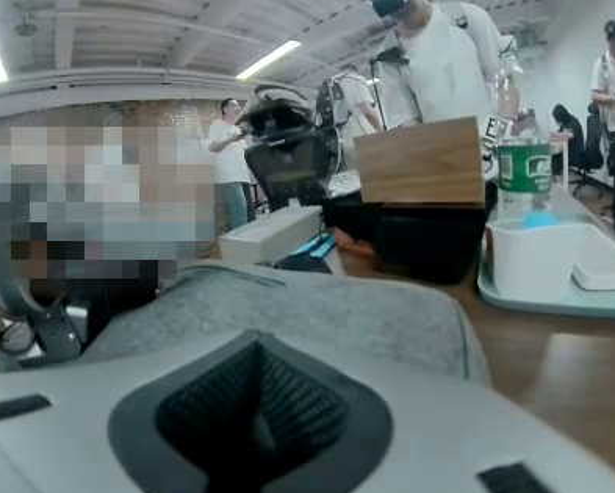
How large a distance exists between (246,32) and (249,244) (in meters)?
3.612

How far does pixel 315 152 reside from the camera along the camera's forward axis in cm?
121.2

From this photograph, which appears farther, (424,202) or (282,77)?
(282,77)

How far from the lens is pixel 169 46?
2142 millimetres

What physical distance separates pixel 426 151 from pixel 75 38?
352.2 centimetres

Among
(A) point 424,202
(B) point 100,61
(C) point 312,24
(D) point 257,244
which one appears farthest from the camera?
(C) point 312,24

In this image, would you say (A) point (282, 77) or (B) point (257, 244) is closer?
(B) point (257, 244)

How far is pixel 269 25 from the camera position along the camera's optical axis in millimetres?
2389

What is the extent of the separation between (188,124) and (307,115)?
121.04 inches

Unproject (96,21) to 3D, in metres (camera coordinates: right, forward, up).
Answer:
(-2.106, 1.130, 2.317)

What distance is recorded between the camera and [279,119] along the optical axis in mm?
1143

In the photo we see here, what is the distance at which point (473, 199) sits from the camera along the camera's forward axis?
298 millimetres

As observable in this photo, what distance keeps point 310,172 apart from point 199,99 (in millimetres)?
3253

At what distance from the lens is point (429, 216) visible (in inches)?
12.51

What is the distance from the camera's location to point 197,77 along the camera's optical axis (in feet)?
8.794

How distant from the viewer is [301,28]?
2.656m

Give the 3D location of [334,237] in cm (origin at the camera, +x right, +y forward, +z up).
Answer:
(5.9, 52.9, 2.0)

